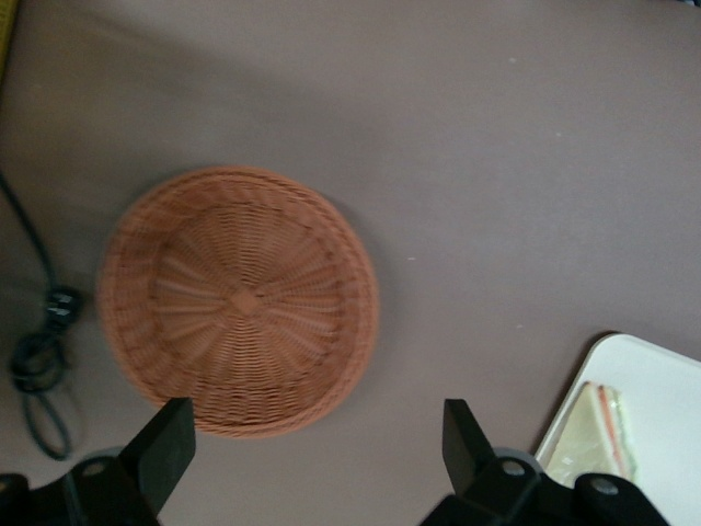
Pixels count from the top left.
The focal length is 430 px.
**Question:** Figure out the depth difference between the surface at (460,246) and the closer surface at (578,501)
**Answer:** Something like 385 millimetres.

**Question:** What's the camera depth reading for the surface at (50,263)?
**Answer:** Its depth is about 494 millimetres.

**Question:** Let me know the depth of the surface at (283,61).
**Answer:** Estimated at 449 millimetres.

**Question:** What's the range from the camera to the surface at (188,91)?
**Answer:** Roughly 457 millimetres from the viewpoint.

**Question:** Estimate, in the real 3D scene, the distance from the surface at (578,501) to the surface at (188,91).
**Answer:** Straight line: 493 millimetres.

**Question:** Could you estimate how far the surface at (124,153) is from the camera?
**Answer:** Its depth is about 470 millimetres.

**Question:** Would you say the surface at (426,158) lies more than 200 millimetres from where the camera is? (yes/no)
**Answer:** yes

